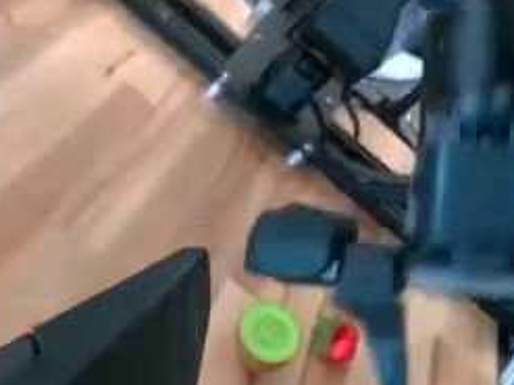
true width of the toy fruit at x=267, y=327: 45 millimetres
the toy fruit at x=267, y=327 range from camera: 494 millimetres
